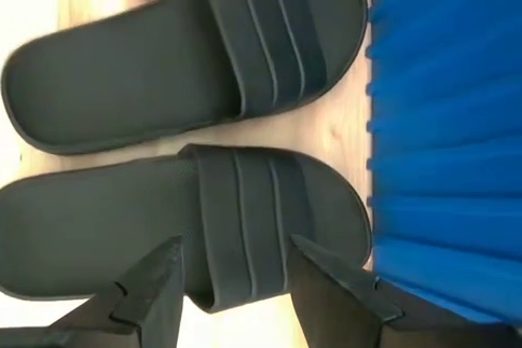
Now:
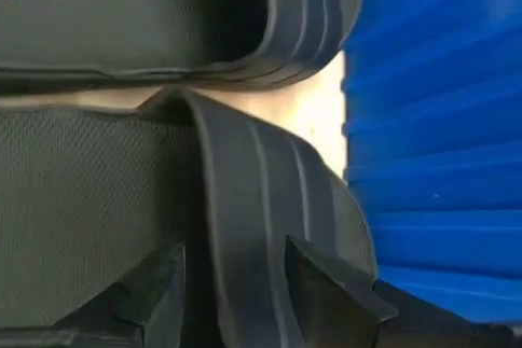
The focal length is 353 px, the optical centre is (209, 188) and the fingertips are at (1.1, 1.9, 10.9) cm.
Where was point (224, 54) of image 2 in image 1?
[232, 109]
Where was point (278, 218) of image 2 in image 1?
[252, 218]
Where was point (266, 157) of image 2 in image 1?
[243, 178]
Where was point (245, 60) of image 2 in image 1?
[241, 116]
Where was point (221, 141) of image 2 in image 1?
[212, 173]
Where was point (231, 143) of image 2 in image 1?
[219, 173]
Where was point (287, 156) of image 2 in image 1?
[268, 171]
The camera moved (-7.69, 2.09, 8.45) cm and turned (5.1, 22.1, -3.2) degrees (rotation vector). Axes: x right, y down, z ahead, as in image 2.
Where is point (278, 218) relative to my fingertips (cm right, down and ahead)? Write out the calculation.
In image 1: (252, 218)
Lens distortion: small
Without the rotation = (252, 218) rotated by (-5.1, -22.1, 3.2) degrees = (110, 250)
Parallax in x = 110 − 278 = -168 px
Pixels from centre = 110 − 209 = -99 px
Depth = (focal length × move right − pixels from centre × move ahead) ÷ parallax = (353 × (-7.69) − (-99) × 8.45) ÷ (-168) = (-2714.57 − (-836.55)) ÷ (-168) = -1878.02 ÷ (-168) = 11.2 cm
Right of the camera = (x − centre x) × depth ÷ focal length = (278 − 209) × 11.2 ÷ 353 = 2.2 cm
Down from the camera = (y − centre y) × depth ÷ focal length = (218 − 188) × 11.2 ÷ 353 = 1.0 cm
Offset = (right, down, depth) − fingertips = (2.2, 1.0, 11.2) − (1.1, 1.9, 10.9) = (1.1, -0.9, 0.3) cm
If I closed now, would that point be between the fingertips? yes
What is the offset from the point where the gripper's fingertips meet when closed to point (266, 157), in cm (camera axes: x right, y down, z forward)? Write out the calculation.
In image 1: (243, 178)
Lens distortion: small
Without the rotation = (243, 178) rotated by (-5.1, -22.1, 3.2) degrees = (103, 208)
Parallax in x = 103 − 266 = -163 px
Pixels from centre = 103 − 209 = -106 px
Depth = (focal length × move right − pixels from centre × move ahead) ÷ parallax = (353 × (-7.69) − (-106) × 8.45) ÷ (-163) = (-2714.57 − (-895.7)) ÷ (-163) = -1818.87 ÷ (-163) = 11.2 cm
Right of the camera = (x − centre x) × depth ÷ focal length = (266 − 209) × 11.2 ÷ 353 = 1.8 cm
Down from the camera = (y − centre y) × depth ÷ focal length = (157 − 188) × 11.2 ÷ 353 = -1.0 cm
Offset = (right, down, depth) − fingertips = (1.8, -1.0, 11.2) − (1.1, 1.9, 10.9) = (0.7, -2.9, 0.3) cm
If I closed now, would that point be between the fingertips? no
